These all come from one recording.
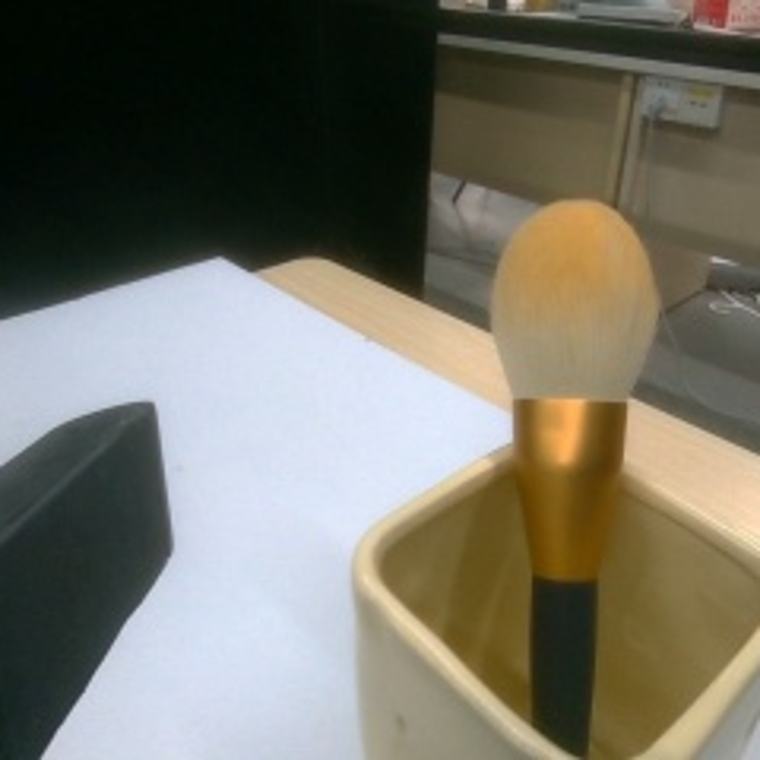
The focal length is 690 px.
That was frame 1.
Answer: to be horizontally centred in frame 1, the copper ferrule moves left.
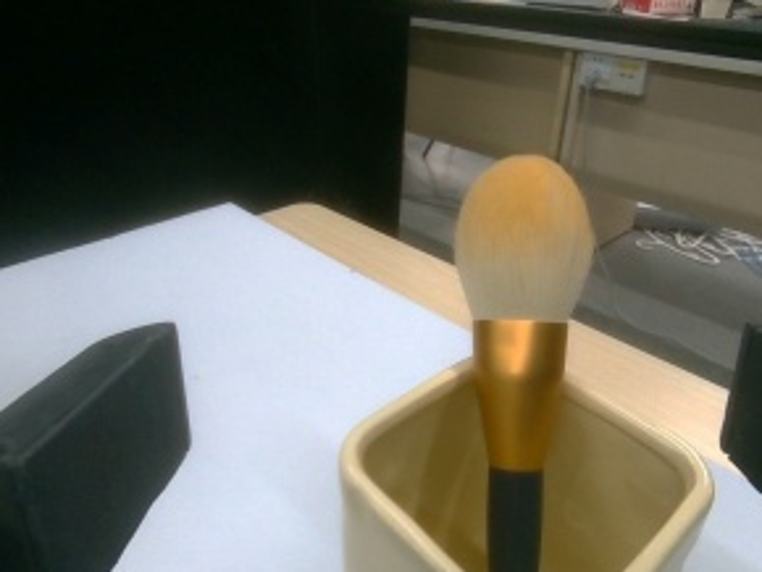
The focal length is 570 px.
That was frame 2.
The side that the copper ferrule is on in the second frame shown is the right.
